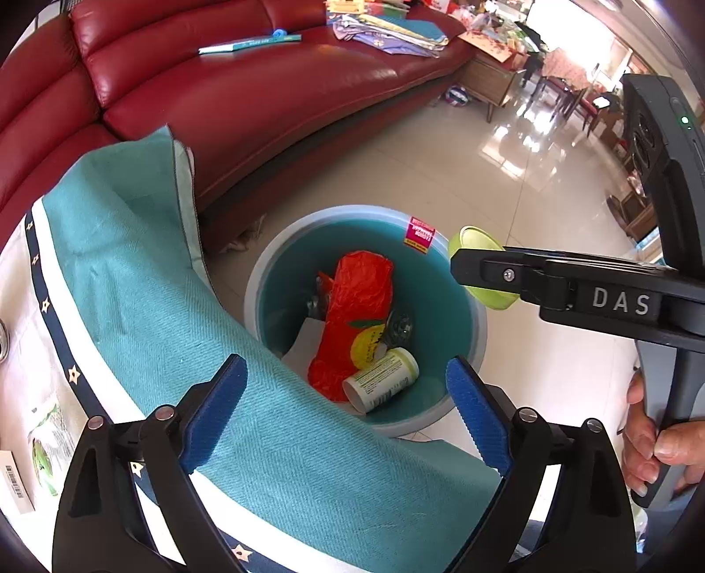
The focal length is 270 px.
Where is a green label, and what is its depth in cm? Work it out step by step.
Pixel: (380, 383)
Edges: (348, 401), (414, 357)
Apparent size = sqrt((414 - 348)**2 + (401 - 357)**2) = 79 px
Actual size ~ 10.0 cm
Depth = focal length * actual size / apparent size = 270 * 10.0 / 79 = 34.2 cm
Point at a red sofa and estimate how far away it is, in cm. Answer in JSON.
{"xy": [264, 97], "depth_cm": 42.5}
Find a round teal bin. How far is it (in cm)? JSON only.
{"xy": [466, 308], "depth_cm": 26.8}
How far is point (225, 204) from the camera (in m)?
0.479
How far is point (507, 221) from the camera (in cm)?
93.5
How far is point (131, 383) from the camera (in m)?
0.133
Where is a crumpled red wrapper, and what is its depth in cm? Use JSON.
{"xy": [357, 313], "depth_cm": 32.0}
